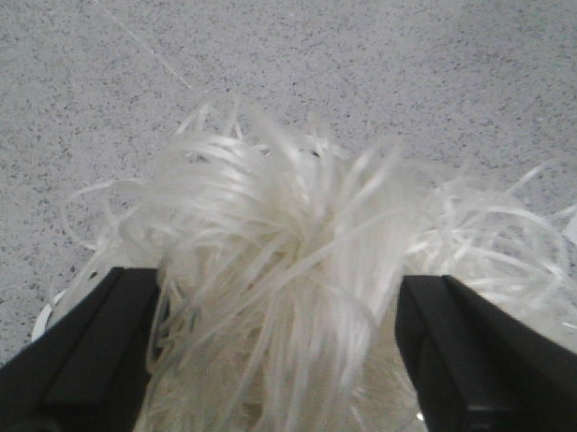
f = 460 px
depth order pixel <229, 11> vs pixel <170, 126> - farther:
Pixel <229, 11>.
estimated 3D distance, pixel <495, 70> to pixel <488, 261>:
20 cm.
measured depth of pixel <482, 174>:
26 cm.
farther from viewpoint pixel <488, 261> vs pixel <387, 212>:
Pixel <488, 261>.
